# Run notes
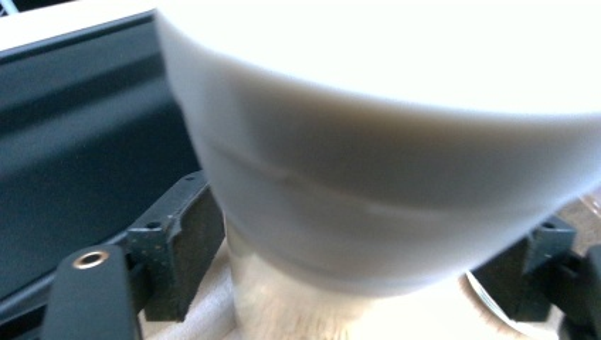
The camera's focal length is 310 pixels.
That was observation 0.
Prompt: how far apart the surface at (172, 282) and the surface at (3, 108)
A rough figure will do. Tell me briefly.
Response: Roughly 20cm.

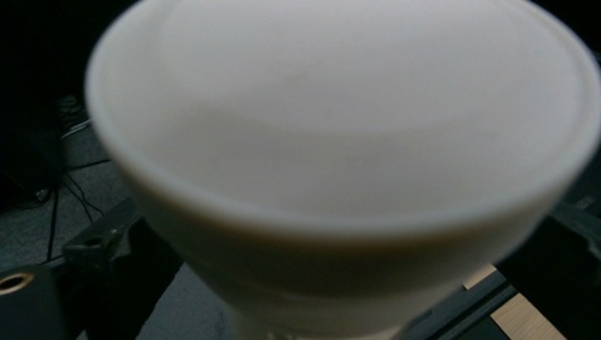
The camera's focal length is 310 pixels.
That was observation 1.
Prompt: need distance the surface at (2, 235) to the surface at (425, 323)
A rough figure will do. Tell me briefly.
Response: 198cm

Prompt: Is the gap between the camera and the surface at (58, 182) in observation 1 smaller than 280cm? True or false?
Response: True.

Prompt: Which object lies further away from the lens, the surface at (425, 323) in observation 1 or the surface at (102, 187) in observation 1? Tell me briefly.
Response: The surface at (102, 187) in observation 1 is farther.

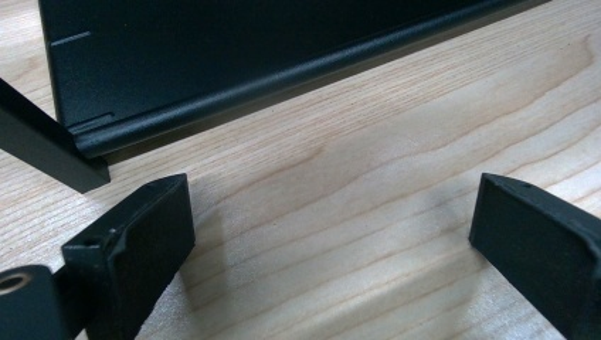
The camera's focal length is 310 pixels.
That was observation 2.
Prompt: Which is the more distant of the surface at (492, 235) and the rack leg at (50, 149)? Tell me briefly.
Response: Farther: the rack leg at (50, 149)

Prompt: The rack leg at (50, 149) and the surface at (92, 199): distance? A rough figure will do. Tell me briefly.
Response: Looks like 3cm.

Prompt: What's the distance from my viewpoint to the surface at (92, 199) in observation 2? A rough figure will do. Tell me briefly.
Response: That's 13cm.

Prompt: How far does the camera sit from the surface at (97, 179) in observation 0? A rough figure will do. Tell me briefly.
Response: Maybe 16cm.

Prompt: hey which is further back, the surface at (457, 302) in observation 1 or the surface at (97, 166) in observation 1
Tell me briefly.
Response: I think the surface at (97, 166) in observation 1.

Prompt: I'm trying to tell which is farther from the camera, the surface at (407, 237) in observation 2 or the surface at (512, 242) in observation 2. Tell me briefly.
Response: The surface at (407, 237) in observation 2, by depth.

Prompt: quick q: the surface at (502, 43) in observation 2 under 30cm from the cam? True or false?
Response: True.

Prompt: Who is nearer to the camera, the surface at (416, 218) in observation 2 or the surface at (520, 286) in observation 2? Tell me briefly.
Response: The surface at (520, 286) in observation 2 is nearer the lens.

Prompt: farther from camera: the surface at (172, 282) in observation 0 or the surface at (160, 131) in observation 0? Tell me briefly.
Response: The surface at (160, 131) in observation 0 is more distant.

